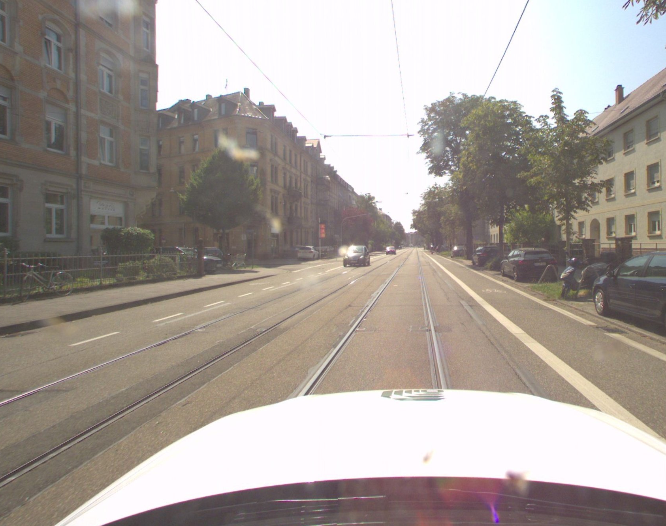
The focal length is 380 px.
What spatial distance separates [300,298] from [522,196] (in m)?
15.4

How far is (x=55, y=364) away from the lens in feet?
20.3

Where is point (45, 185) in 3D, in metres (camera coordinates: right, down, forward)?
(-12.66, -3.57, 20.14)

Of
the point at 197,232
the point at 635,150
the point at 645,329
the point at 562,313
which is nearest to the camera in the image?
the point at 645,329

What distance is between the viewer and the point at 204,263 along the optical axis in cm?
2231

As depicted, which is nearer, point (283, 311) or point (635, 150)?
point (283, 311)

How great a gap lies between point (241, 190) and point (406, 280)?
16.7m

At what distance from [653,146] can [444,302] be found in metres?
21.8

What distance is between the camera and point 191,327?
8.36m

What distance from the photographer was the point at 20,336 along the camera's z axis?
8837mm

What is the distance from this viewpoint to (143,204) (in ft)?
83.9

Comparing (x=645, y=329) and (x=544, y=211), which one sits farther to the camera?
(x=544, y=211)

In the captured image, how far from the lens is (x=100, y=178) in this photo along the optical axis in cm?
2283

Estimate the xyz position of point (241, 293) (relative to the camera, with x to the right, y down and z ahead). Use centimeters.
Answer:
(-294, 102, 1401)

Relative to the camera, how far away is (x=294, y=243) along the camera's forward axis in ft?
180

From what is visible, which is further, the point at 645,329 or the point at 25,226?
the point at 25,226

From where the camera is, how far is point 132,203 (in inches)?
996

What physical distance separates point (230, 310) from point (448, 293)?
6.44 meters

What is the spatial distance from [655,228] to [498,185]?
11.5 metres

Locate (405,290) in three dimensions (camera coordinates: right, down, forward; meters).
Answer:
(2.59, 0.92, 13.06)

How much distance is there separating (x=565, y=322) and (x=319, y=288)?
9.07 meters

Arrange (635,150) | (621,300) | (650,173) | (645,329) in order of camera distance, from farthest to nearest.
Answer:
1. (635,150)
2. (650,173)
3. (621,300)
4. (645,329)

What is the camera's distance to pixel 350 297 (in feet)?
37.7
